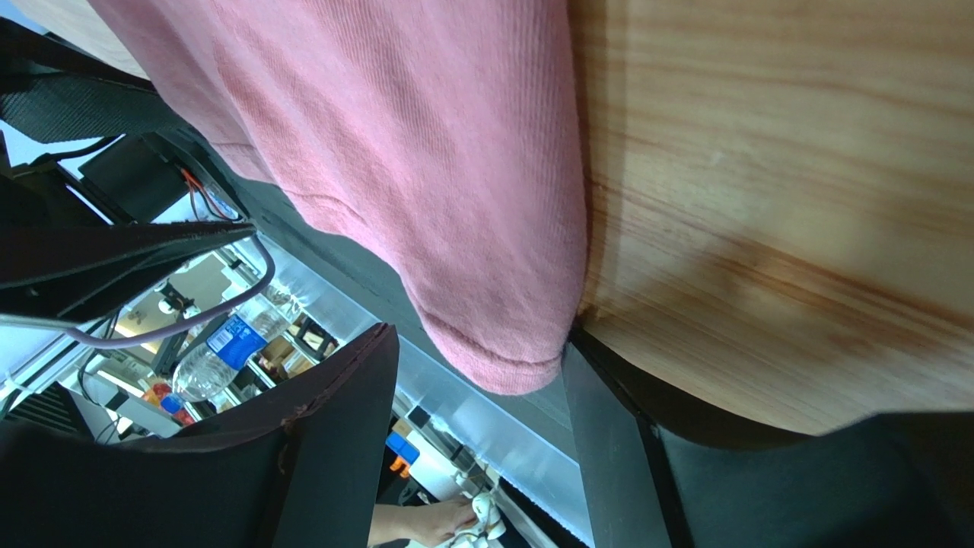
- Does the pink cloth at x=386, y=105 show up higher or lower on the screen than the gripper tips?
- higher
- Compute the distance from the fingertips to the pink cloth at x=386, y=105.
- approx. 7.3 centimeters
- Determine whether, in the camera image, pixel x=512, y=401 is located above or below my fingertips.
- below
